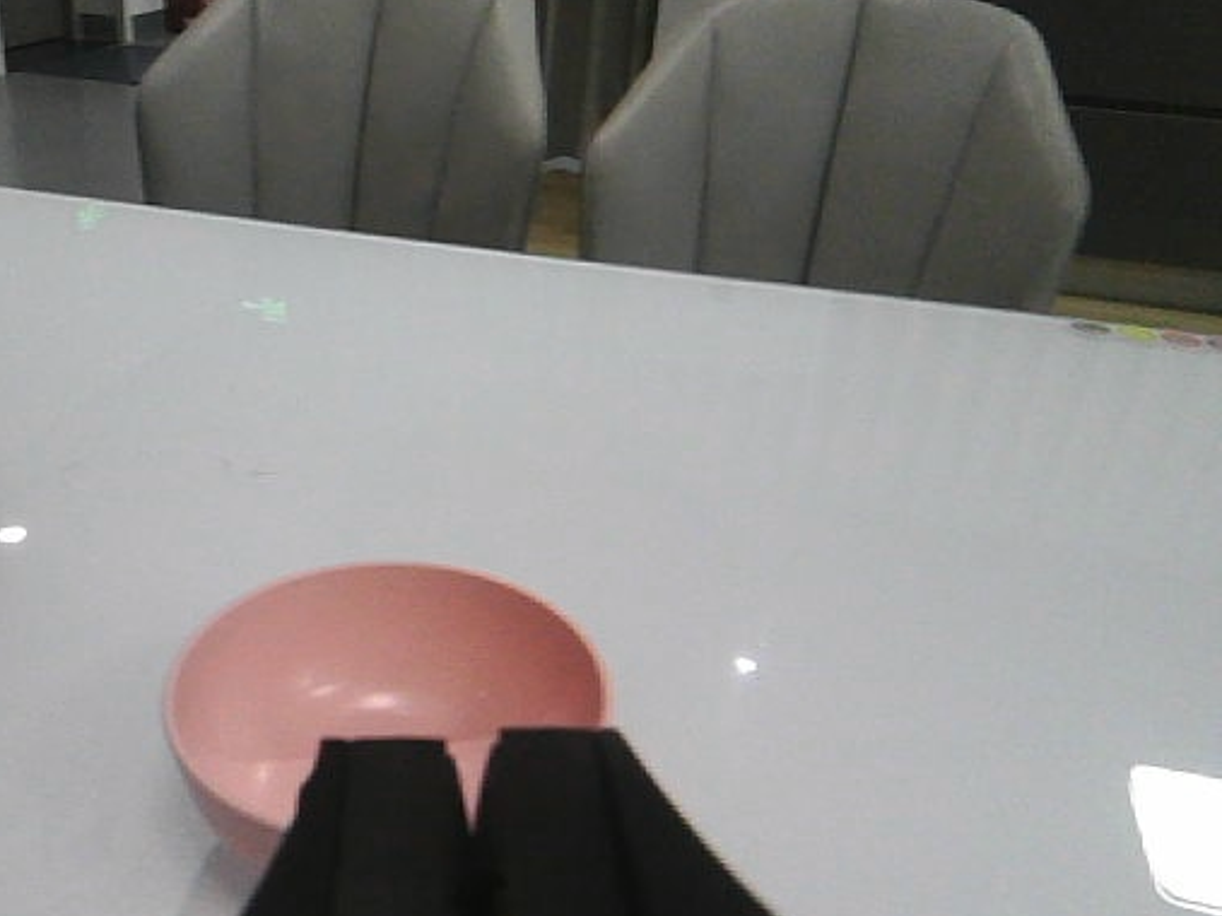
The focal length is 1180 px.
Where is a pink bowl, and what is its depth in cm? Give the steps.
Position in the image: (367, 649)
Opposite edges: (172, 740), (589, 648)
Apparent span = √((589 − 172)² + (740 − 648)²) = 427 px
True span ≈ 14.0 cm
Depth = focal length × true span ÷ apparent span = 1180 × 14.0 ÷ 427 = 38.7 cm
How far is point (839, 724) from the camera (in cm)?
44.6
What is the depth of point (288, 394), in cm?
68.0
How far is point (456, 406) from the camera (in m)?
0.677
